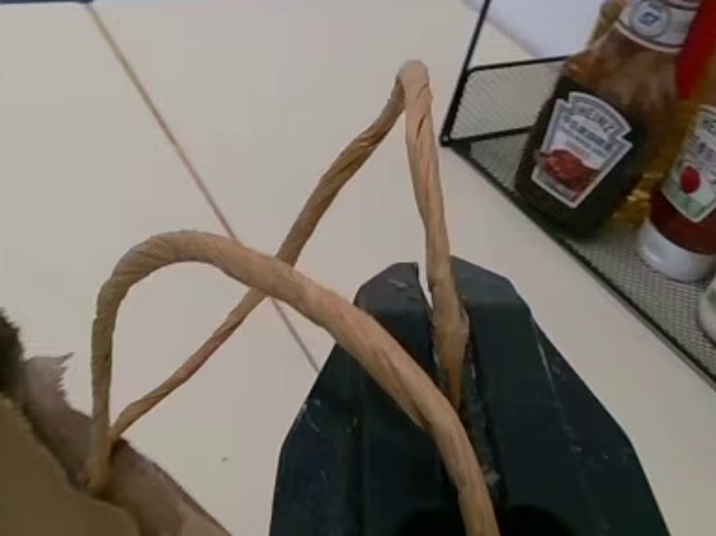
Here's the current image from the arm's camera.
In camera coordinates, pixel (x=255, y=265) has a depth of 2.8 in.
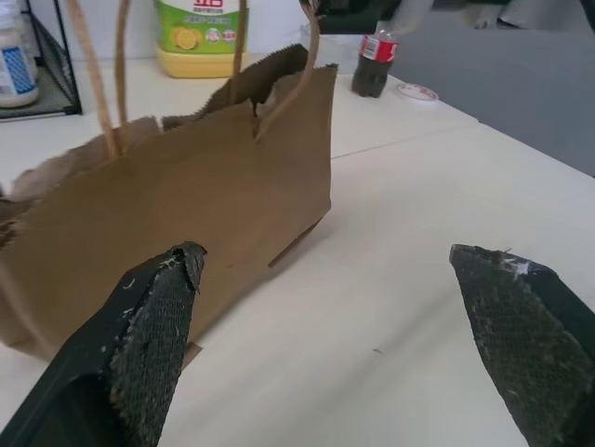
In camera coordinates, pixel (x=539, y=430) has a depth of 2.7 in.
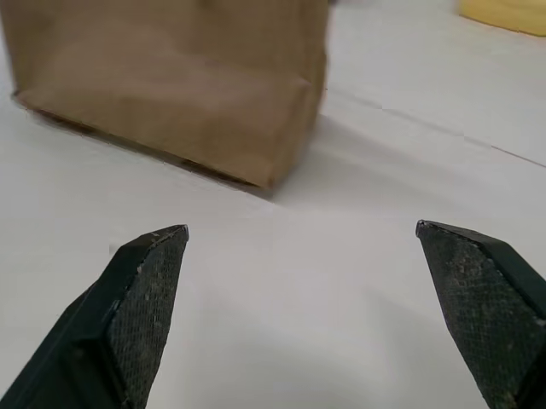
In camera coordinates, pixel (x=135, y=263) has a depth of 2.8 in.
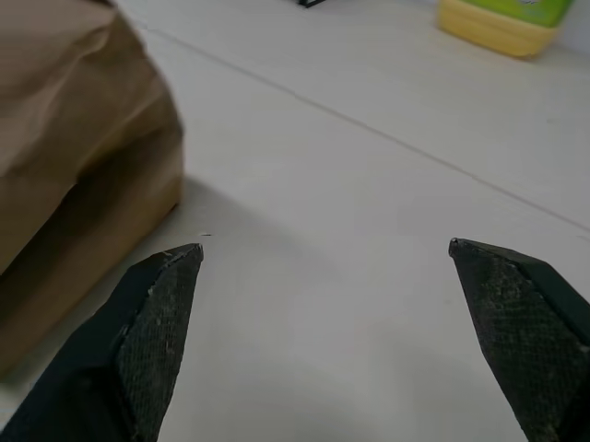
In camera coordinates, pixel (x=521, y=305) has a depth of 2.9 in.
